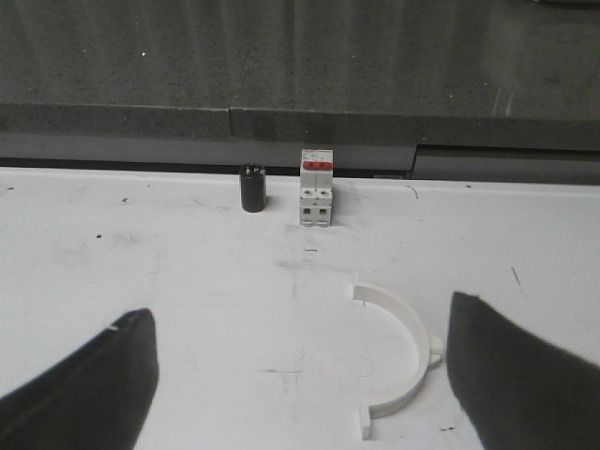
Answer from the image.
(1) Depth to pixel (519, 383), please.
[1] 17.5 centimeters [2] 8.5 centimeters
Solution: [2]
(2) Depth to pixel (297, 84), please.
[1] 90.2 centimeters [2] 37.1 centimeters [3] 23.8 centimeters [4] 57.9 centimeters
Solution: [4]
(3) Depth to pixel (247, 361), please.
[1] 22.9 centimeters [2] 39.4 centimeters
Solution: [2]
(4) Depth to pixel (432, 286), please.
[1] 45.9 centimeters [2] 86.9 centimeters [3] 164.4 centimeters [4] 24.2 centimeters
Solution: [1]
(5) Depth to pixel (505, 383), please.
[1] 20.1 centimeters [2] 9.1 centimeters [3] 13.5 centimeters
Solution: [2]
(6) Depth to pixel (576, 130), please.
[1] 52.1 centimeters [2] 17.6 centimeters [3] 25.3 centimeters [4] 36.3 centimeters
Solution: [1]
